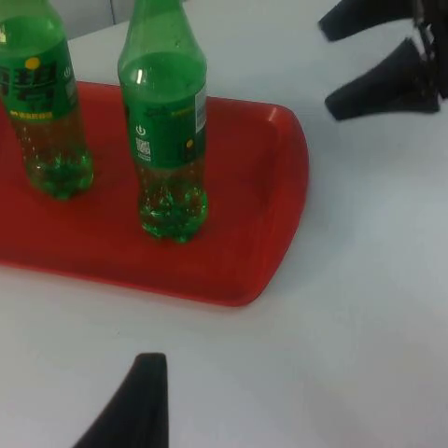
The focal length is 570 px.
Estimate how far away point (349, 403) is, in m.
0.408
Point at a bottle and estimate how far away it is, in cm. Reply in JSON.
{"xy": [22, 33], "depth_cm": 42.3}
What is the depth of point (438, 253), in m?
0.492
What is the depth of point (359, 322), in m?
0.450
